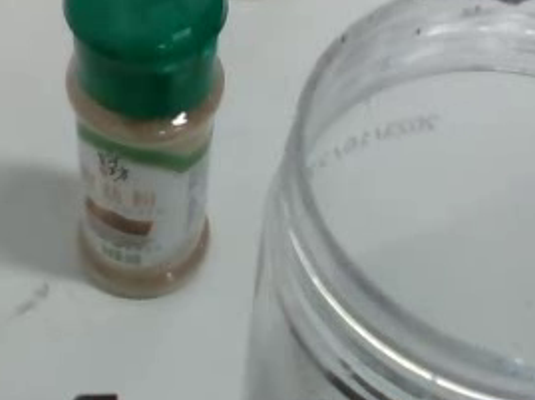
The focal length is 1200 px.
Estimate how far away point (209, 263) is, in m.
0.35
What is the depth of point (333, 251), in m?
0.15
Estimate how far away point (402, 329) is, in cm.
14.5
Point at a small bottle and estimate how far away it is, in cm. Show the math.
Location: (146, 6)
Endpoints: (78, 117), (213, 117)
Apparent size = 213 - 78 = 135 px
Real size ≈ 3.2 cm
Distance from the camera = focal length × real size / apparent size = 1200 × 3.2 / 135 = 28.4 cm
